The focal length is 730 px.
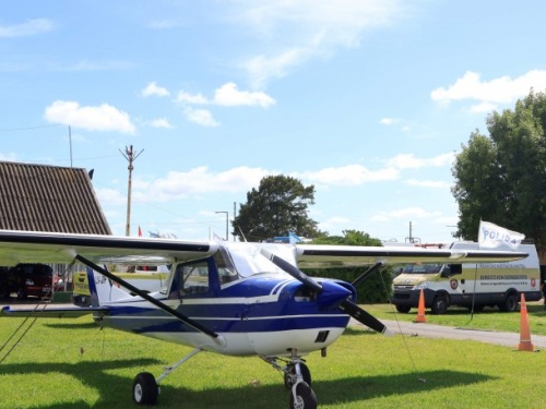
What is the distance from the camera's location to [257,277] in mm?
8203

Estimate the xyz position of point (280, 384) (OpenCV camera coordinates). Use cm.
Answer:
(10, 243, 982)

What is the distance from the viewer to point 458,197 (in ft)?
136

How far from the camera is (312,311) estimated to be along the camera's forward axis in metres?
7.69

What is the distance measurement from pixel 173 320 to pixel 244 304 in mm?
1551

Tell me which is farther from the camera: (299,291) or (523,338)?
(523,338)

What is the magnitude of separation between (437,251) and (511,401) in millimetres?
3091

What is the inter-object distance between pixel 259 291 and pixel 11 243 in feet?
8.59

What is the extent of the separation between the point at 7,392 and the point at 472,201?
111ft

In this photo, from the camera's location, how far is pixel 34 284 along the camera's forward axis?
31.0m

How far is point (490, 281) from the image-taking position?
985 inches

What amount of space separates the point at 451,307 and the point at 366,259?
730 inches

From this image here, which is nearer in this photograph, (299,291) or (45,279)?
(299,291)

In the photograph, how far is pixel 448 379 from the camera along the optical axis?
1007cm

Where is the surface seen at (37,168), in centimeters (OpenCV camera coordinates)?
(-1051, -161, 3332)

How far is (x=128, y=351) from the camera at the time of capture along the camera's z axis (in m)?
13.2

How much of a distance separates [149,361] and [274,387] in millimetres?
3174

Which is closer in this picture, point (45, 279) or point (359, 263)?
point (359, 263)

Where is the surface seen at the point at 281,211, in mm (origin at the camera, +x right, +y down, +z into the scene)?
(847, 661, 73049)

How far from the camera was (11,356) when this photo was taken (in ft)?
41.0

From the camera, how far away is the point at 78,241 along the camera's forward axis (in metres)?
7.94

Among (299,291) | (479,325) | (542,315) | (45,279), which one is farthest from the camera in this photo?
(45,279)

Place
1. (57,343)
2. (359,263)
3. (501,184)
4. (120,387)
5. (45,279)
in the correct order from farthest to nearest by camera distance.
(501,184), (45,279), (57,343), (359,263), (120,387)
